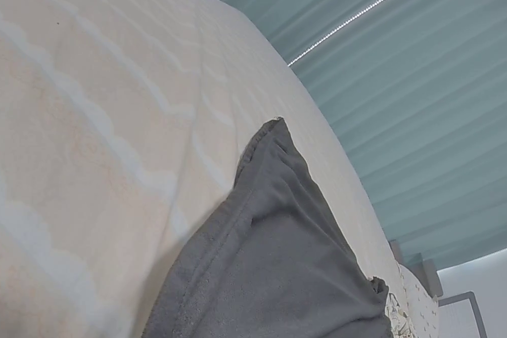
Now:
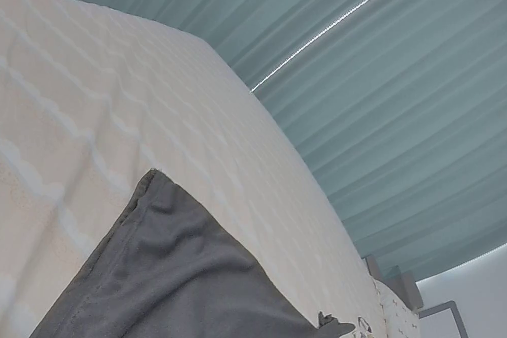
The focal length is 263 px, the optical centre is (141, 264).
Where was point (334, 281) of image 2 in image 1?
[373, 254]
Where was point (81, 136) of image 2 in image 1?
[187, 74]
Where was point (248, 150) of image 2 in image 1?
[300, 118]
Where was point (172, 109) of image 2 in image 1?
[241, 69]
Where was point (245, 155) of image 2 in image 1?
[300, 123]
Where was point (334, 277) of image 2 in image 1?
[372, 251]
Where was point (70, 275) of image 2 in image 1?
[207, 190]
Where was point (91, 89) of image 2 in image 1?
[180, 37]
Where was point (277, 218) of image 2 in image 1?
[330, 184]
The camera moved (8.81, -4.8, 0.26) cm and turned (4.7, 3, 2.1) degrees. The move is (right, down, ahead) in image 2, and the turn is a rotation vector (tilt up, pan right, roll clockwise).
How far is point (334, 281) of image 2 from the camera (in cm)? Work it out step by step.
Same point in image 1: (373, 254)
Lens distortion: too large to triangulate
Depth ≈ 61.7 cm
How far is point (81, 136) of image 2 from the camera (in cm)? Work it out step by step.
Same point in image 1: (187, 74)
Lens distortion: too large to triangulate
Depth ≈ 24.3 cm
